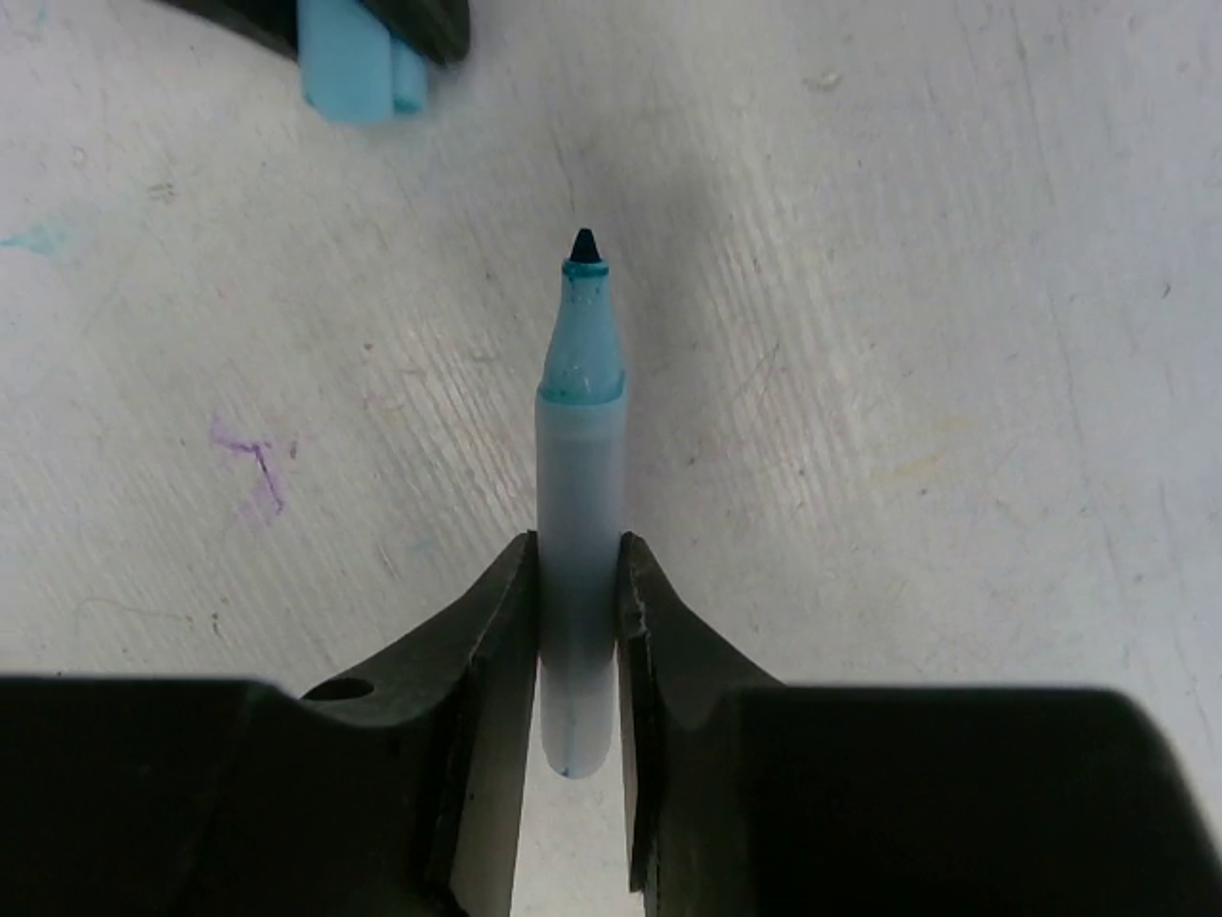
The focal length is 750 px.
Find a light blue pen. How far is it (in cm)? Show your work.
Pixel: (583, 390)
Edges: (537, 503), (621, 503)
Apparent size = 621 - 537 = 84 px
Actual size ~ 1.4 cm
Depth = focal length * actual size / apparent size = 750 * 1.4 / 84 = 12.5 cm
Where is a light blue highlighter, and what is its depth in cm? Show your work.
Pixel: (363, 77)
Edges: (298, 62), (424, 62)
Apparent size = 424 - 298 = 126 px
Actual size ~ 2.4 cm
Depth = focal length * actual size / apparent size = 750 * 2.4 / 126 = 14.3 cm
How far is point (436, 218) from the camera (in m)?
0.171
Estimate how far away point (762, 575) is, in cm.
19.4
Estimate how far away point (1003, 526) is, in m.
0.188
